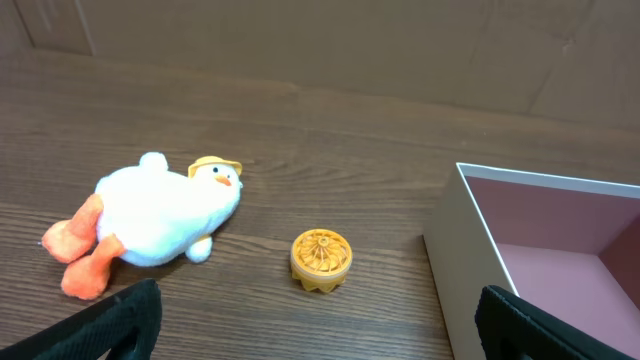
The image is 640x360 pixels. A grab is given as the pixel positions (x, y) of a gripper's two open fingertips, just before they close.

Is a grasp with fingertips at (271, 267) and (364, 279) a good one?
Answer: Yes

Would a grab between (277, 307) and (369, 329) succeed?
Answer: No

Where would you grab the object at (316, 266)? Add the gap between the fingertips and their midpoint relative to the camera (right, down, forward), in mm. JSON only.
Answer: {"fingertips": [[278, 257], [359, 273]], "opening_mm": 72, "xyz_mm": [-2, 73, 283]}

